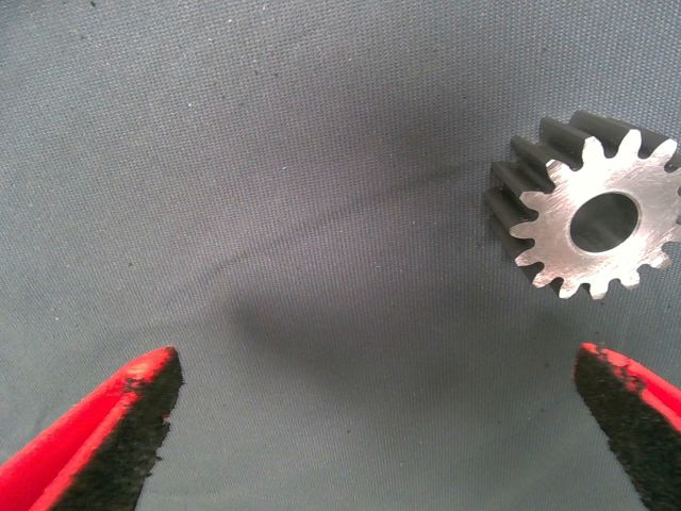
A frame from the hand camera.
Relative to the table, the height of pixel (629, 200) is 2cm.
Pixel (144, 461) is 6cm above the table.
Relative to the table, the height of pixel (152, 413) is 6cm.
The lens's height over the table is 11cm.
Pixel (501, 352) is 0cm above the table.
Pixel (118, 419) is 6cm above the table.
